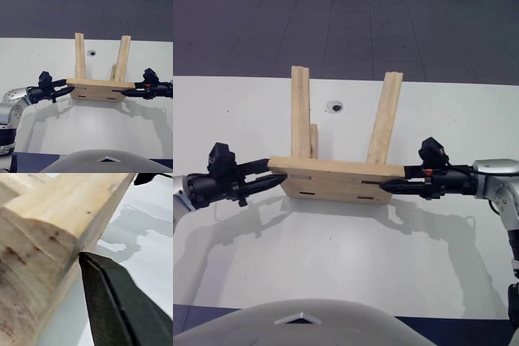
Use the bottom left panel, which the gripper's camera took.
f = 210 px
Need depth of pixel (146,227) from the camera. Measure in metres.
~0.429 metres
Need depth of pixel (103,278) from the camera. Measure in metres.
~0.073 metres
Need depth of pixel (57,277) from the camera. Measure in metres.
~0.082 metres
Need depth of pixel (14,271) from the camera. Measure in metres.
~0.085 metres
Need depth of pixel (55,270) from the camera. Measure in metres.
~0.080 metres
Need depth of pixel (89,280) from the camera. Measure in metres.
~0.088 metres
